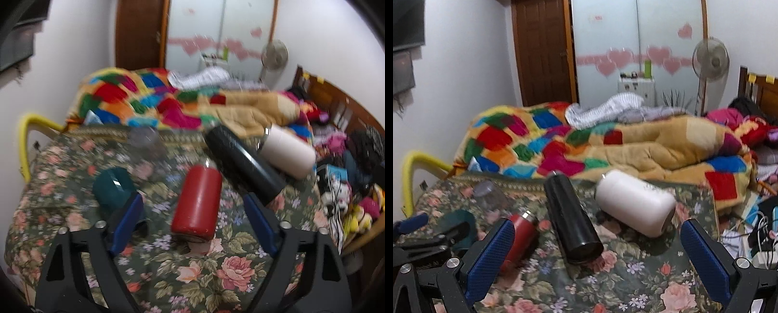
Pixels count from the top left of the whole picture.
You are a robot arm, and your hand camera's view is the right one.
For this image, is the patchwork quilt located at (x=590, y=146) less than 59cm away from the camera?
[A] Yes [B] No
[B]
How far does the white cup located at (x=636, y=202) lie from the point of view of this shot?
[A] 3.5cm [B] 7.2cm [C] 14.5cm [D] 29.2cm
[D]
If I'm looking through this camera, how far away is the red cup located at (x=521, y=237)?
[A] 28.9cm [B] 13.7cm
[A]
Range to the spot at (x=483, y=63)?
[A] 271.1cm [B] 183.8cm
[B]
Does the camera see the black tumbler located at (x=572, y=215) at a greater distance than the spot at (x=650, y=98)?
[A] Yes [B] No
[B]
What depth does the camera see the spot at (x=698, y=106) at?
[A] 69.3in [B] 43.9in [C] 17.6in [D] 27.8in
[A]
